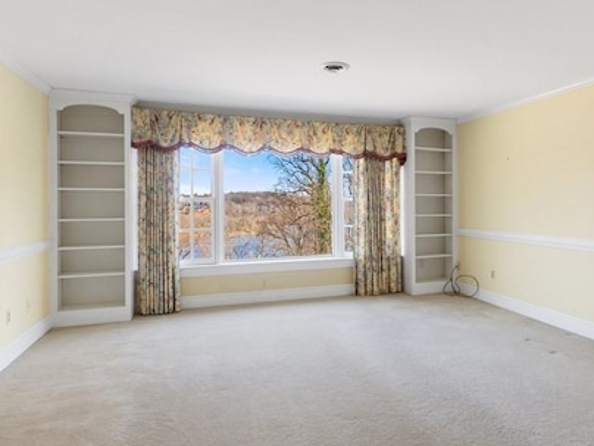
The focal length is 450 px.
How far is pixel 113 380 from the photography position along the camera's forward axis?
139 inches

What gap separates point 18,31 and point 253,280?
3.54m

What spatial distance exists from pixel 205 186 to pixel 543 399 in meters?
4.33

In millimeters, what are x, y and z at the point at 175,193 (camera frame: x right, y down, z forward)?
(-1380, -352, 5460)

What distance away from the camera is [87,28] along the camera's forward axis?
124 inches

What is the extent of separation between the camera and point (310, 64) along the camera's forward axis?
373cm

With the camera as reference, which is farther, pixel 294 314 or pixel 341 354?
pixel 294 314

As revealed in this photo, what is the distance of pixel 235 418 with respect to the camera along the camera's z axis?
2814 mm

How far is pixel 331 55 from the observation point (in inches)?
137

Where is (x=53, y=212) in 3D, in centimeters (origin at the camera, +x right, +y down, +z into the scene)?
(-247, -12, 501)

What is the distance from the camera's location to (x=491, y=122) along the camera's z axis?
5.36 m

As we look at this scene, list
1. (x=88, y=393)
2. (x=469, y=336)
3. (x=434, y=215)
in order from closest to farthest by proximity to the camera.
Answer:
(x=88, y=393) → (x=469, y=336) → (x=434, y=215)

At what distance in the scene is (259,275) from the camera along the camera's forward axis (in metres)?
5.87

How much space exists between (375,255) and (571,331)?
101 inches

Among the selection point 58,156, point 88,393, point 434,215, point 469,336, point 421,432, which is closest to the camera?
point 421,432

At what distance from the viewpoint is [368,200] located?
19.8 ft

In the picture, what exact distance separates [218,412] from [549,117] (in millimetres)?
4146

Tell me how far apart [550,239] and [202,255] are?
4.04 metres

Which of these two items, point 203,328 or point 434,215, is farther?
point 434,215

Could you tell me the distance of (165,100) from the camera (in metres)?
5.35

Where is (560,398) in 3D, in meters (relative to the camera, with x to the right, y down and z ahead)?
(1.73, 1.14, 2.81)

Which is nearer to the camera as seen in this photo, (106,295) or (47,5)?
(47,5)

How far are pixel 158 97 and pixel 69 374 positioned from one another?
2954 millimetres
